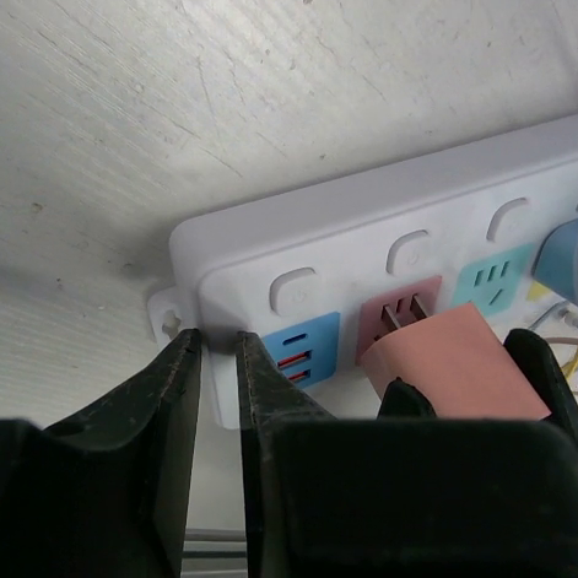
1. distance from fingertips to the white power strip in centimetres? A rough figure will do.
8 cm.
